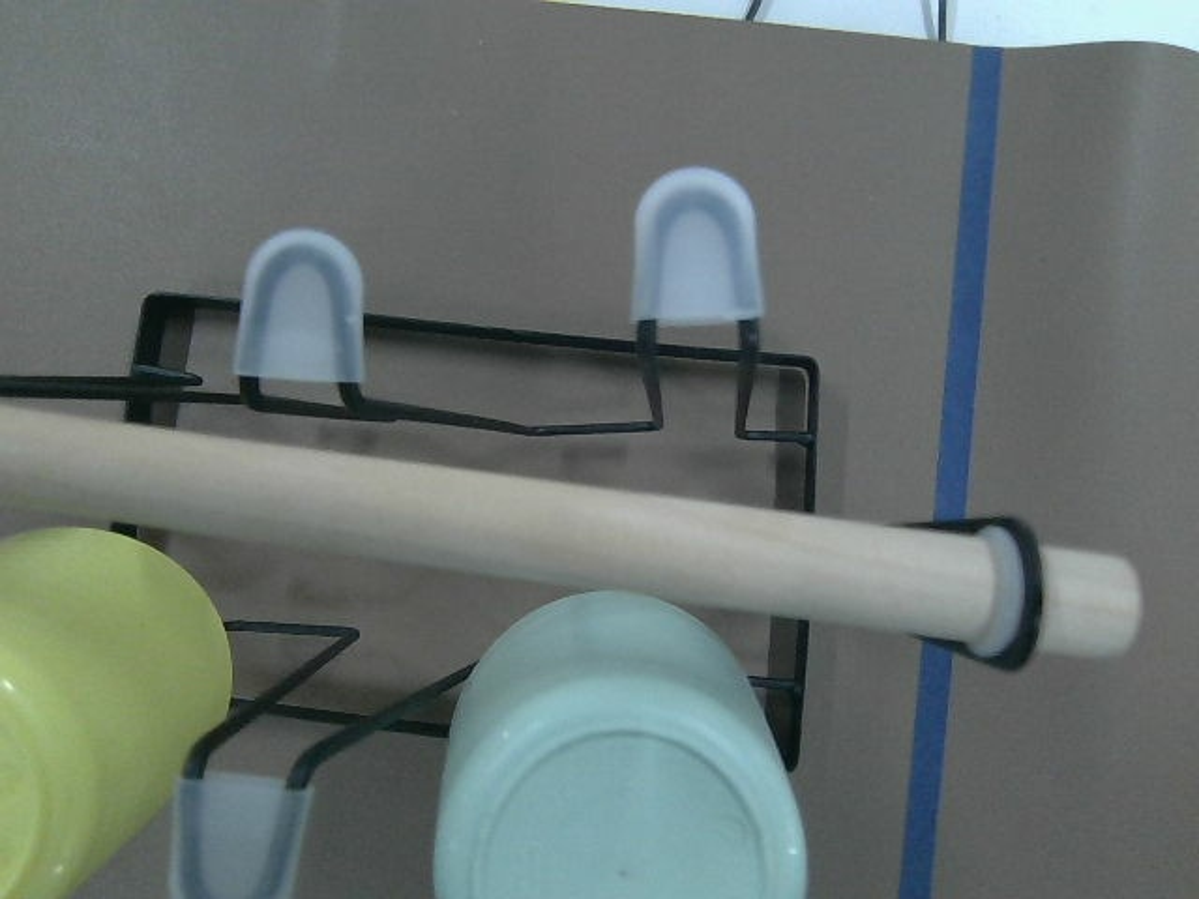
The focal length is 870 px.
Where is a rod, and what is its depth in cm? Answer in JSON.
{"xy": [562, 525], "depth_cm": 11.4}
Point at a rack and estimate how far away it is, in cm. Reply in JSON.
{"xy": [810, 484], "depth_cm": 28.7}
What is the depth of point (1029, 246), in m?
0.294
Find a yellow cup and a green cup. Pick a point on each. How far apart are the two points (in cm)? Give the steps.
Yellow cup: pixel (94, 710), depth ≈ 14.9 cm
Green cup: pixel (619, 768), depth ≈ 13.1 cm
Gap in the image plane ≈ 9.0 cm
Depth gap = 14.9 - 13.1 = 1.8 cm
Straight-line distance = √(gap in the image plane² + depth gap²) = √(9.0² + 1.8²) = 9.2 cm
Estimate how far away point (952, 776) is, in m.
0.279
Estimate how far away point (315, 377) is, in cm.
14.0
